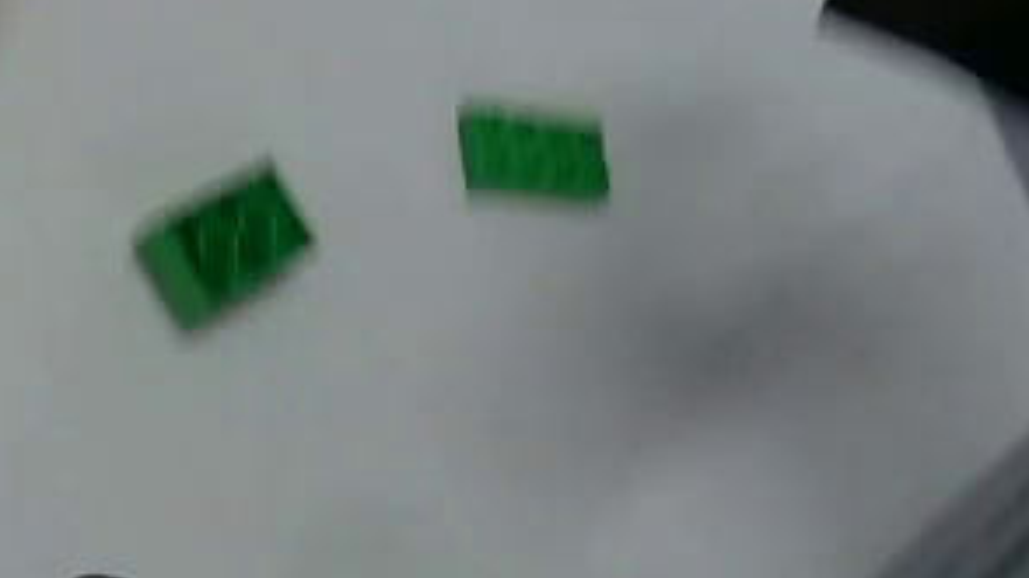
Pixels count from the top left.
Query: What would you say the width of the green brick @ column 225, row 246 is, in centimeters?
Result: I'd say 3.3 cm.
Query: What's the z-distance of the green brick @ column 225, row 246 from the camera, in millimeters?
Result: It's roughly 420 mm from the lens.
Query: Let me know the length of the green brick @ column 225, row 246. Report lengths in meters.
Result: Around 0.052 m long.
